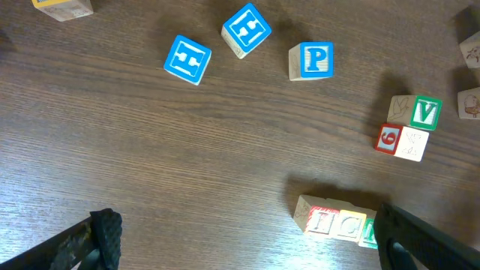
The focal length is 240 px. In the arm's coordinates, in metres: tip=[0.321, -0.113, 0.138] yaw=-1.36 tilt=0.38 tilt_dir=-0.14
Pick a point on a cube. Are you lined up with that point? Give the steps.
Cube: pixel (245, 29)
Going straight down, the gripper lands at: (218, 154)
Gap right in the picture ~ 0.021 m
Gap up in the picture ~ 0.110 m
Picture right, in the arm's axes = (cos(yaw), sin(yaw)) = (cos(-1.36), sin(-1.36)) = (0.209, -0.978)
Picture up, in the arm's axes = (-sin(yaw), cos(yaw)) = (0.978, 0.209)
Move = gap right * picture right + gap up * picture up = 0.021 * (0.209, -0.978) + 0.110 * (0.978, 0.209) = (0.112, 0.002) m
Goal = tip + move = (0.321, -0.113) + (0.112, 0.002) = (0.433, -0.111) m
Distance to move = sqrt(0.112**2 + 0.002**2) = 0.112 m
Lined up (within 0.02 m)? 0.112 >= 0.02, so no
